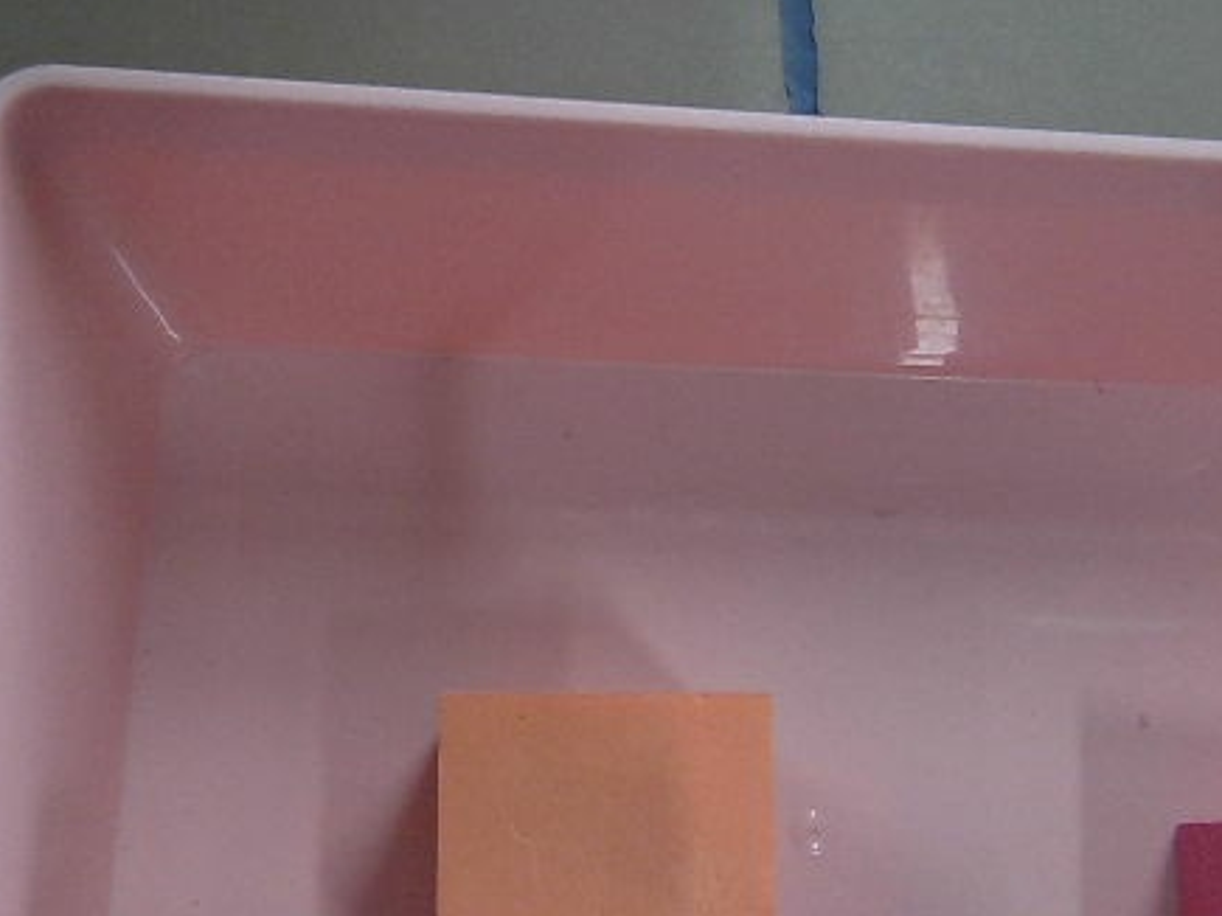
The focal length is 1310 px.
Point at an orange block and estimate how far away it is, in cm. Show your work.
Position in the image: (608, 864)
Edge pixels: (439, 879), (773, 879)
Size in the image = 773 - 439 = 334 px
True size: about 5.9 cm
Depth = focal length * true size / size in the image = 1310 * 5.9 / 334 = 23.1 cm
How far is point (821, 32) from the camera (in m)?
0.357
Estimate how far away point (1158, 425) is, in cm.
33.2
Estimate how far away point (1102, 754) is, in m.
0.308
